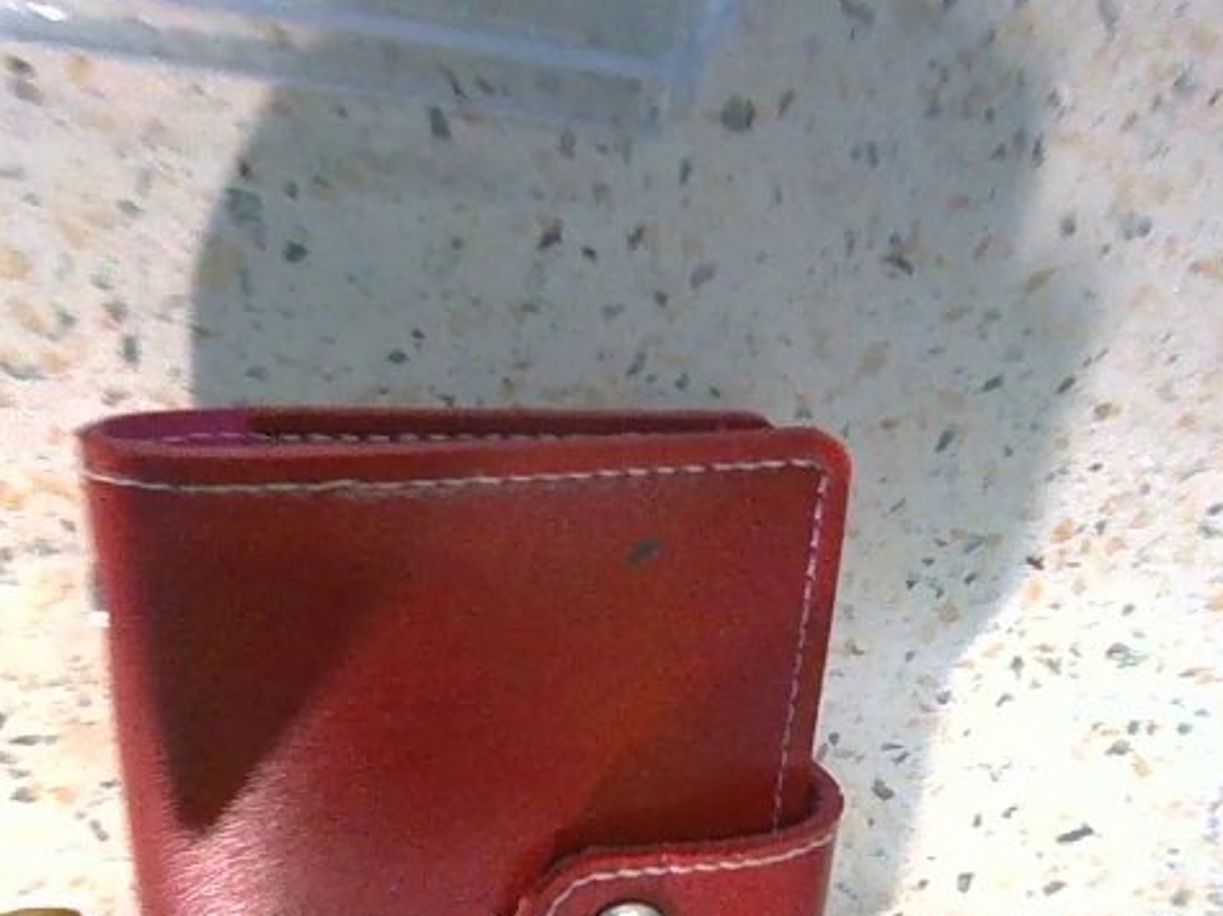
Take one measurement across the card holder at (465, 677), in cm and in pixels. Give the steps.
Real size ≈ 7.6 cm
Opposite edges: (130, 815), (839, 815)
Apparent size = 839 − 130 = 709 px
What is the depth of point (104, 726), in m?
0.11
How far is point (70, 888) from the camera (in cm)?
12.0
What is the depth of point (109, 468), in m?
0.09
